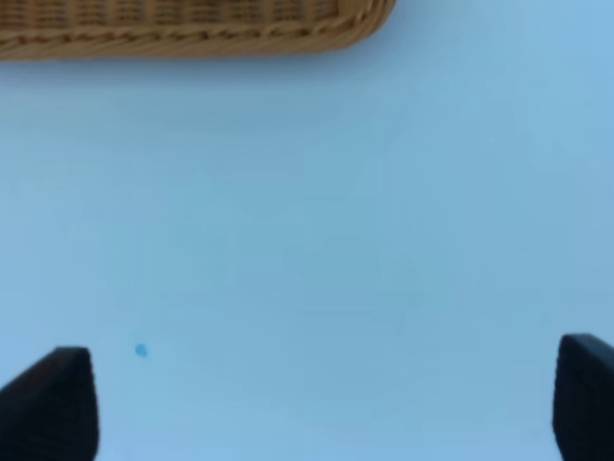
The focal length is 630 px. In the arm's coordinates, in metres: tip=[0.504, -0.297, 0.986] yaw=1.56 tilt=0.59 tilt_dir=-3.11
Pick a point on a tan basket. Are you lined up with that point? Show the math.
Tan basket: at (177, 38)
Spot straight below the gripper: (324, 352)
Error right in the picture ≈ -0.076 m
Error up in the picture ≈ 0.166 m
Picture right, in the arm's axes = (cos(yaw), sin(yaw)) = (cos(1.56), sin(1.56)) = (0.011, 1.000)
Picture up, in the arm's axes = (-sin(yaw), cos(yaw)) = (-1.000, 0.011)
Move = error right × picture right + error up × picture up = -0.076 × (0.011, 1.000) + 0.166 × (-1.000, 0.011) = (-0.167, -0.074) m
Target = tip + move = (0.504, -0.297) + (-0.167, -0.074) = (0.337, -0.371) m
Distance to move = √((-0.167)² + (-0.074)²) = 0.183 m
Lined up (within 0.02 m)? 0.183 ≥ 0.02, so no
